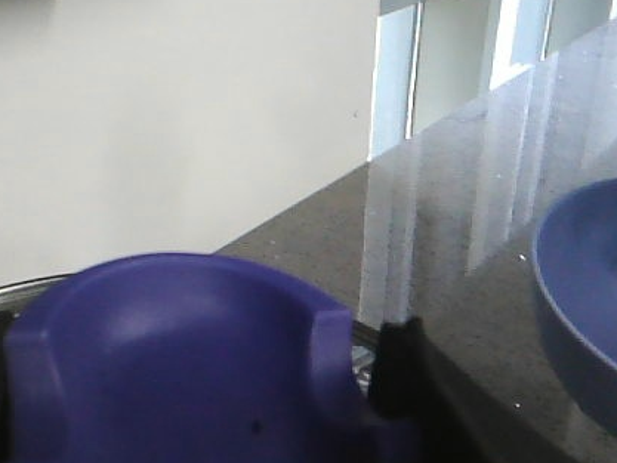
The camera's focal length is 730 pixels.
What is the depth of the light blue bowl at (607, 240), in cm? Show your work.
Real span ≈ 11.0 cm
Opposite edges: (605, 181), (605, 426)
Span in pixels = 426 − 181 = 245 px
Depth = focal length × real span / span in pixels = 730 × 11.0 / 245 = 32.8 cm
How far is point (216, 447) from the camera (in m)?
0.10
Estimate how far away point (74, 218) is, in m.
0.51
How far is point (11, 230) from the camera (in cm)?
47.4
